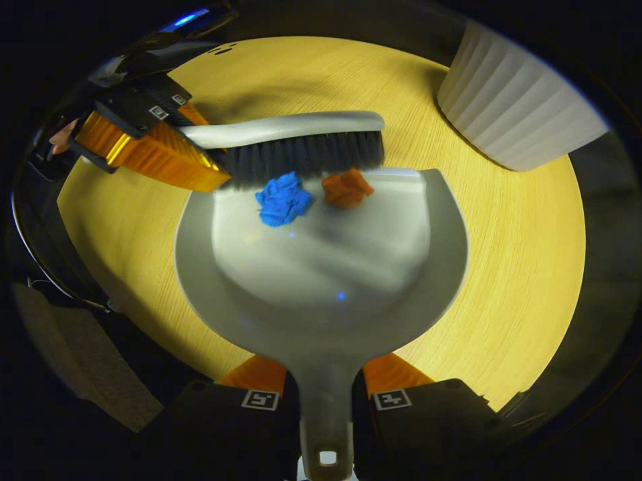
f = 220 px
* **viewer distance to the spot at pixel (266, 212):** 16.0 centimeters
* **viewer distance to the spot at pixel (386, 286):** 15.2 centimeters
* **depth reading for the spot at pixel (490, 349):** 14.1 centimeters
* **the spot at pixel (362, 143) camera depth:** 14.6 centimeters
* **the spot at pixel (358, 224) z distance from camera:** 16.6 centimeters
* **the spot at pixel (360, 217) distance to camera:** 16.7 centimeters
